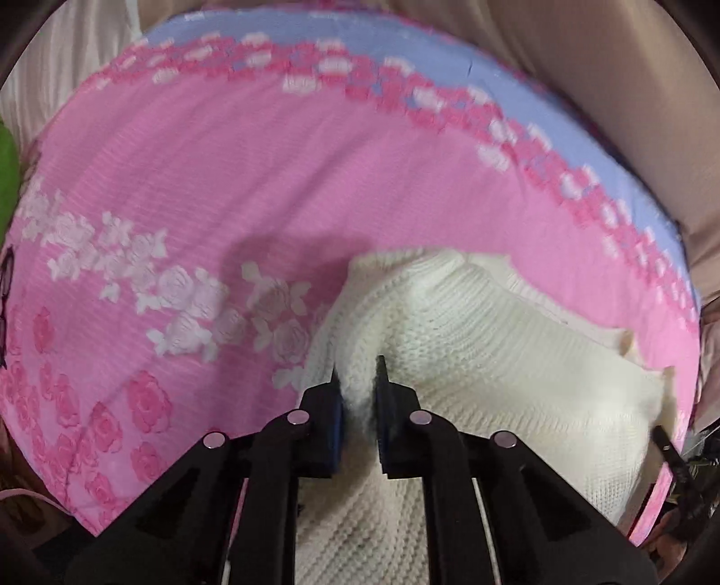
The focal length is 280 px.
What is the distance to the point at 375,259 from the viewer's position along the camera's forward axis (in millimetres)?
156

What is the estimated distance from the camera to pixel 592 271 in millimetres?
213

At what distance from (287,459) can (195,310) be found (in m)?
0.120

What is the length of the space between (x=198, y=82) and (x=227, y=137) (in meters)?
0.126

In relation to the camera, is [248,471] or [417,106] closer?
[248,471]

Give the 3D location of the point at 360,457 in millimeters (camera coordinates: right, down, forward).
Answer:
(0, 64, 95)

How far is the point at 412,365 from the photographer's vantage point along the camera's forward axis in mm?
133

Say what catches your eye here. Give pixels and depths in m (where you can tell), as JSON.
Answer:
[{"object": "pink floral sheet", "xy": [225, 180], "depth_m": 0.169}, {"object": "small cream knitted sweater", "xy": [495, 369]}]

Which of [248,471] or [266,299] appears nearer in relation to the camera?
[248,471]

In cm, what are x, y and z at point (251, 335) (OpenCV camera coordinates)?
(-6.1, 2.4, 14.7)

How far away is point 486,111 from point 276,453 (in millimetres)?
353

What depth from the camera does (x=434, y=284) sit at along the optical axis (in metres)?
0.145

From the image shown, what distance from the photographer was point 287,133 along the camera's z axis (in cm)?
18.8

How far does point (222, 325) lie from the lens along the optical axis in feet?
0.477

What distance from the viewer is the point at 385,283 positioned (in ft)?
0.437

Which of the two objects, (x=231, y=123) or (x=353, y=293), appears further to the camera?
(x=231, y=123)

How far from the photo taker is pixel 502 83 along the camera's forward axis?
27.7 cm

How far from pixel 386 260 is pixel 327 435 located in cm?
10.2
